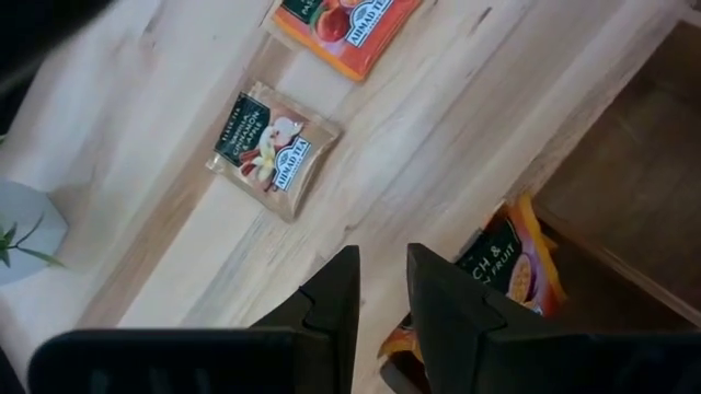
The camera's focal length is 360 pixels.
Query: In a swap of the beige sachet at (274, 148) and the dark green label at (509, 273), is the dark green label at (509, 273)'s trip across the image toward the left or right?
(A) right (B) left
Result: B
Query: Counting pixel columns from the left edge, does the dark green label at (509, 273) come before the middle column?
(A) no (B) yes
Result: A
